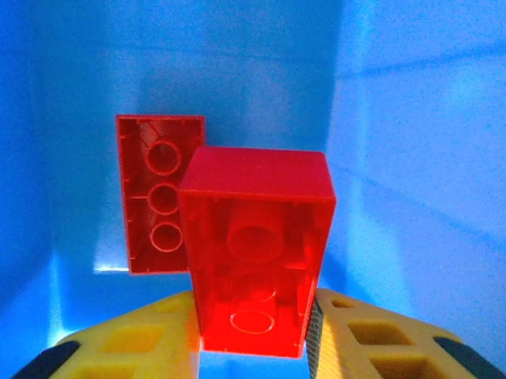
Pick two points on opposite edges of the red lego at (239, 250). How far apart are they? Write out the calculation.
Actual size ≈ 3.0 cm
Opposite edges: (188, 248), (323, 255)
Size in the image = sqrt((323 - 188)^2 + (255 - 248)^2) = 135 px
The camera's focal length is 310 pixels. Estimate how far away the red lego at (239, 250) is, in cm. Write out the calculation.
Depth = focal length * actual size / size in the image = 310 * 3.0 / 135 = 6.9 cm
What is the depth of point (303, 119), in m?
0.137
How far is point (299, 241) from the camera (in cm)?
6.8
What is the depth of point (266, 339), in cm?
8.6
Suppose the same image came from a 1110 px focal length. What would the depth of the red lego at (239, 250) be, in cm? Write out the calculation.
Depth = focal length * actual size / size in the image = 1110 * 3.0 / 135 = 24.7 cm
